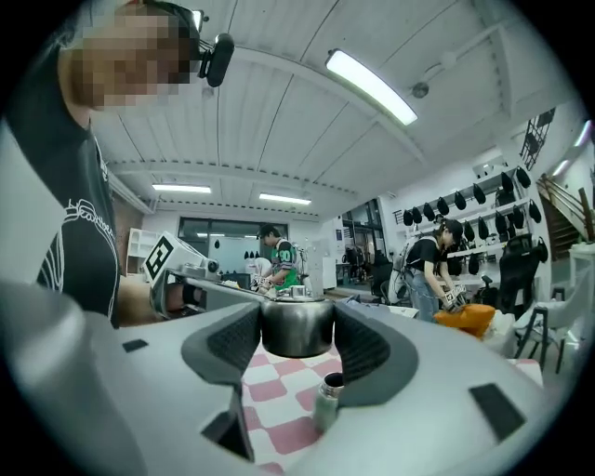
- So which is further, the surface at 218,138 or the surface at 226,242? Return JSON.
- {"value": "surface at 226,242"}
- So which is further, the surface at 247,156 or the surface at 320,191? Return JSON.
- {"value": "surface at 320,191"}
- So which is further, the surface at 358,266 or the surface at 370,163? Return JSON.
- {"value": "surface at 358,266"}
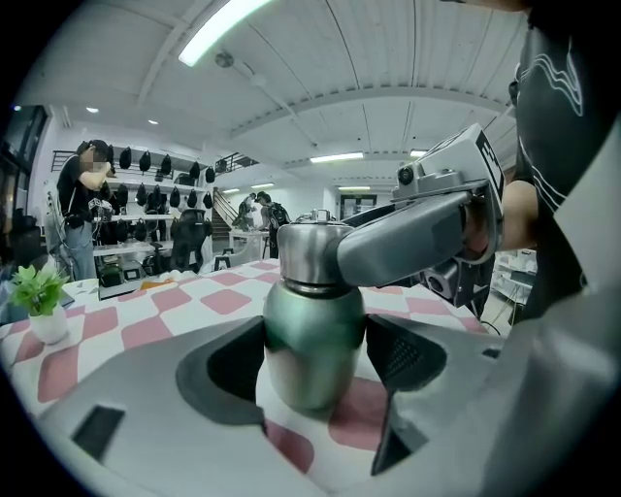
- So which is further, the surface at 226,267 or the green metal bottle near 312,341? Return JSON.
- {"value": "surface at 226,267"}
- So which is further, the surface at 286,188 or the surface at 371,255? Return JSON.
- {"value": "surface at 286,188"}
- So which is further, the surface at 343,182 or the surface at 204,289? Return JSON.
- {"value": "surface at 343,182"}
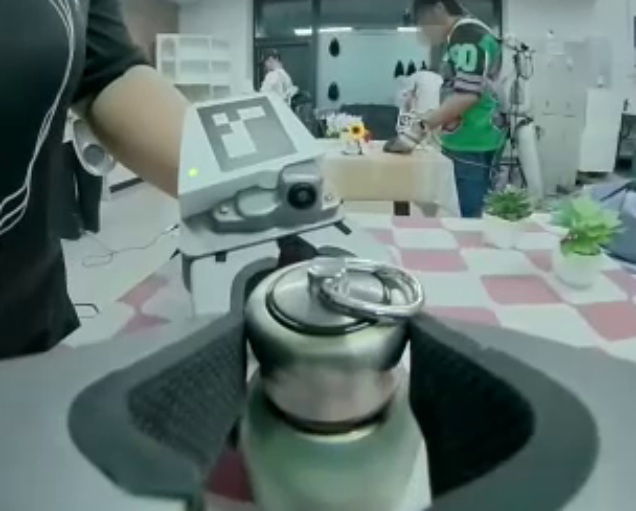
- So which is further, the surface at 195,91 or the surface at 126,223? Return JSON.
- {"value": "surface at 195,91"}
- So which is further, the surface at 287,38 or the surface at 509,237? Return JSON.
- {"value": "surface at 287,38"}
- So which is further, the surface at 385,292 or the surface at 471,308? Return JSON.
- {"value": "surface at 471,308"}
